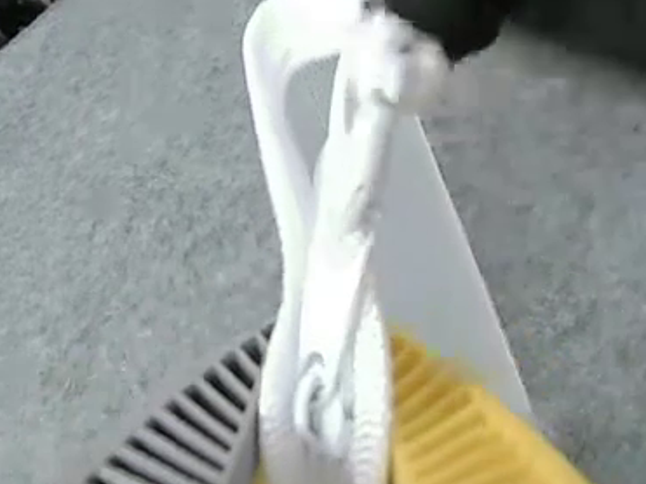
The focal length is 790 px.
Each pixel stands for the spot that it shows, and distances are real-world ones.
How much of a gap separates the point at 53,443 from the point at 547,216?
256 millimetres

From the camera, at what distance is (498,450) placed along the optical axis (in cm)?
9.4

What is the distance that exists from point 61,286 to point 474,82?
25.6cm

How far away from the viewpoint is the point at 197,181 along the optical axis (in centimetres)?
45.7

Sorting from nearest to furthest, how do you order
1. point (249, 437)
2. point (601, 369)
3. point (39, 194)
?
point (249, 437)
point (601, 369)
point (39, 194)

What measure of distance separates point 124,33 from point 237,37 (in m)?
0.091

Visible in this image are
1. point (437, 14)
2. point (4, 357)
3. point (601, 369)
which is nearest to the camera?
point (437, 14)

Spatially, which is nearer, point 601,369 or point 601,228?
point 601,369

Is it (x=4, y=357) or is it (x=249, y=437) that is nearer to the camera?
(x=249, y=437)

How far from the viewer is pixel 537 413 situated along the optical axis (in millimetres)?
327

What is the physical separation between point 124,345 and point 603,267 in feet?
0.763

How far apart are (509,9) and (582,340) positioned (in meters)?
0.237

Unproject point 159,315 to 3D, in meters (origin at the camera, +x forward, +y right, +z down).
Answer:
(0.404, -0.082, 0.037)

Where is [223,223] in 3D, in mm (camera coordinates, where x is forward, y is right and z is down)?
(432, -54, -10)

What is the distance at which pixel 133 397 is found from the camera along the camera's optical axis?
14.90 inches

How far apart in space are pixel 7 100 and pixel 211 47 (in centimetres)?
14.4

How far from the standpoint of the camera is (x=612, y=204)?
1.241ft

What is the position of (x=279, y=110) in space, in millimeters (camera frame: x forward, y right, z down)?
(139, -8, -23)

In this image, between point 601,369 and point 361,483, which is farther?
point 601,369

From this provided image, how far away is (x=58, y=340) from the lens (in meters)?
0.411

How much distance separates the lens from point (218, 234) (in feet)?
1.405

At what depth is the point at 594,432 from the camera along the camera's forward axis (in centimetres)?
31.7

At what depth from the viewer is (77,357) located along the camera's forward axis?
400 millimetres
